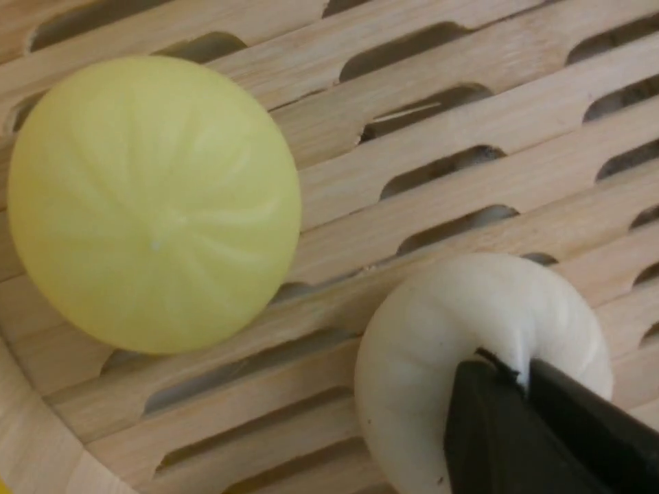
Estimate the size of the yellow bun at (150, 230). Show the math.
Physical size: about 5.2 cm
Edges: (133, 350), (175, 57)
Apparent size = sqrt((175 - 133)^2 + (350 - 57)^2) = 296 px
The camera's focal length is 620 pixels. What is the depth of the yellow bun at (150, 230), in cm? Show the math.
Distance from the camera = focal length * physical size / apparent size = 620 * 5.2 / 296 = 10.9 cm
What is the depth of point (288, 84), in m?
0.136
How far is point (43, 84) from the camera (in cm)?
13.3
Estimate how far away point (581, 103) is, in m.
0.140
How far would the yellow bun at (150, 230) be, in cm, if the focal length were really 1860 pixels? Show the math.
Distance from the camera = focal length * physical size / apparent size = 1860 * 5.2 / 296 = 32.7 cm
